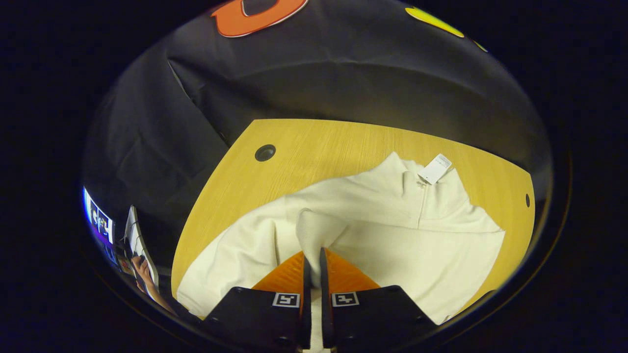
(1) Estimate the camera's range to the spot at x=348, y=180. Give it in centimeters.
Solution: approximately 25.9cm
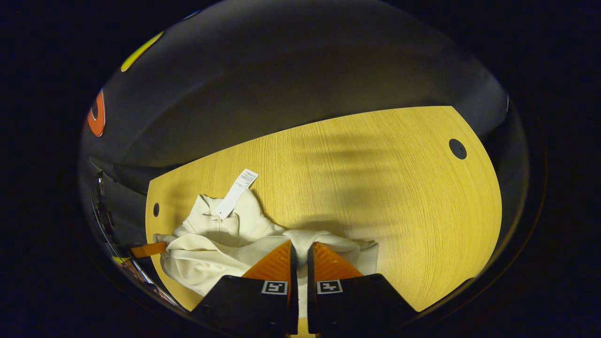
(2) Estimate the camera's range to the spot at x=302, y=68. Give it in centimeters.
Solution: approximately 17.0cm
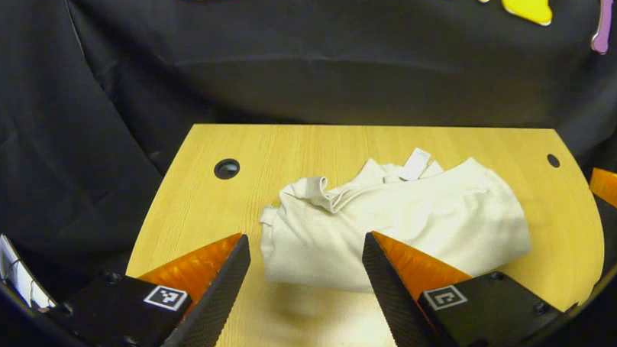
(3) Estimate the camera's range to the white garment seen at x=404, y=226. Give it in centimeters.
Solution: approximately 33.6cm
